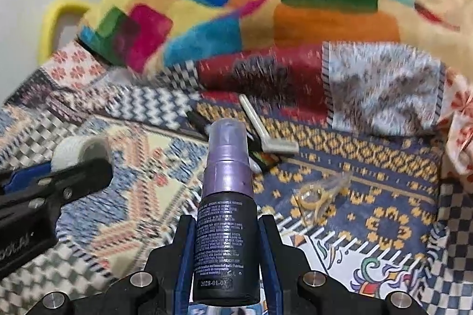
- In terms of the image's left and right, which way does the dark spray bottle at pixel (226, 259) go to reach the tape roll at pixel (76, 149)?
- Left
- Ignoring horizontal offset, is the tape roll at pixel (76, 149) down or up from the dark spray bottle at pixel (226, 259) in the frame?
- Up
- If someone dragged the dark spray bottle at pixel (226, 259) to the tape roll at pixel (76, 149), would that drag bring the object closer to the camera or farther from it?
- Farther
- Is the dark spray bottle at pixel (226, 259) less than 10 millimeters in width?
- No
